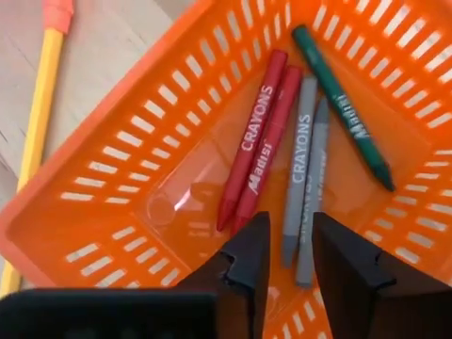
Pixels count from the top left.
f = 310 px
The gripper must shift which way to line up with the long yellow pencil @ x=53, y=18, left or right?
Left.
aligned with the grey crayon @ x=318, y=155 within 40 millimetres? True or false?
True
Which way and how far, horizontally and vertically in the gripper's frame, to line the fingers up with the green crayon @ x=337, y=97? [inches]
Go 0.9 inches right and 1.5 inches up.
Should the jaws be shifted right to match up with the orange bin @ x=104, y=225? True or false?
False
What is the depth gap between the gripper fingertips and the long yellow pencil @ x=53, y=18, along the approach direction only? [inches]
2.7 inches or so.
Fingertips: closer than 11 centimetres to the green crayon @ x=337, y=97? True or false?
True
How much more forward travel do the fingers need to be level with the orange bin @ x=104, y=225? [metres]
0.015 metres in the pointing direction.
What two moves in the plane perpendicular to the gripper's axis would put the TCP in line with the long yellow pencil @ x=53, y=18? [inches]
Shift 4.5 inches left and 2.9 inches up.
